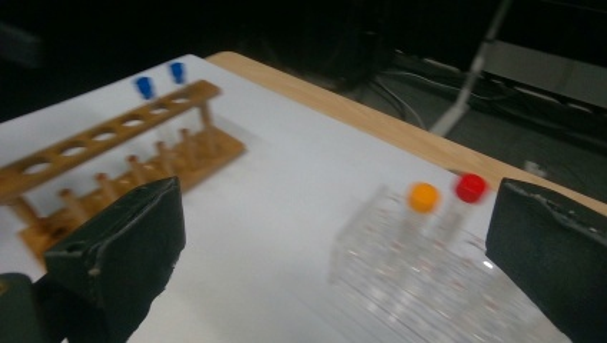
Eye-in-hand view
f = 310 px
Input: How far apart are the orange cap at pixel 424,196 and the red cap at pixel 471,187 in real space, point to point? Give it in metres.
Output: 0.032 metres
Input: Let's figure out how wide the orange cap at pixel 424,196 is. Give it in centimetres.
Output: 2.0 centimetres
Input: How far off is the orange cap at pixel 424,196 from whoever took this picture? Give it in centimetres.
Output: 21.1 centimetres
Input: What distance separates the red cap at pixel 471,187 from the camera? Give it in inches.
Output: 8.3 inches
